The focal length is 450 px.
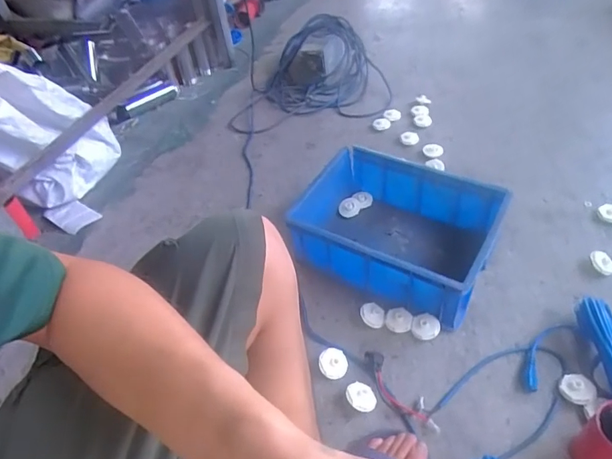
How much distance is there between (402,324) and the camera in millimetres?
881

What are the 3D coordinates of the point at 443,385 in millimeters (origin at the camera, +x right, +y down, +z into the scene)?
(248, 281, 800)

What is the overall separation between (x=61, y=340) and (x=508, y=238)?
95.7cm

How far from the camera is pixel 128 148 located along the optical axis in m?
1.507

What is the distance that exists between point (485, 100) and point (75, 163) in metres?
1.224

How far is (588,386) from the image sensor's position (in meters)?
0.742

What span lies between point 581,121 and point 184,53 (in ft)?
4.404

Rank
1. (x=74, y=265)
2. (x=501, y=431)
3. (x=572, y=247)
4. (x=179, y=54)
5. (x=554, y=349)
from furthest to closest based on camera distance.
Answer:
(x=179, y=54) → (x=572, y=247) → (x=554, y=349) → (x=501, y=431) → (x=74, y=265)

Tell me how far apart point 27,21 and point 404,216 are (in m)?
2.099

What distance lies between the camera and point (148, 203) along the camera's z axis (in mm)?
1289

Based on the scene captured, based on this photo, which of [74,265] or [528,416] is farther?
[528,416]

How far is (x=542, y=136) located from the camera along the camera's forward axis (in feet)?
3.984

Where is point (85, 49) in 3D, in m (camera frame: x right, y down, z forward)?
(-0.844, -0.688, 1.747)

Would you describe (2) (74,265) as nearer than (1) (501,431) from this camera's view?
Yes

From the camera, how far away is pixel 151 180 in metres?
1.392

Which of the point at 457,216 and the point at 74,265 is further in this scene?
the point at 457,216

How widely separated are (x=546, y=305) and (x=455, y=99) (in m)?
0.822

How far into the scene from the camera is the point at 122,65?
1787 mm

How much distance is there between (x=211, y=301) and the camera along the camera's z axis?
15.68 inches

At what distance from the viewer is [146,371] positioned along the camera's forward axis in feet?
0.949

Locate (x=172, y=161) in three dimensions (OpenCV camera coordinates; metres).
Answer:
(-0.422, -0.215, 1.438)

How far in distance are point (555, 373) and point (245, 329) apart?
0.646m

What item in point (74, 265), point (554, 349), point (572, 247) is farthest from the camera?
point (572, 247)
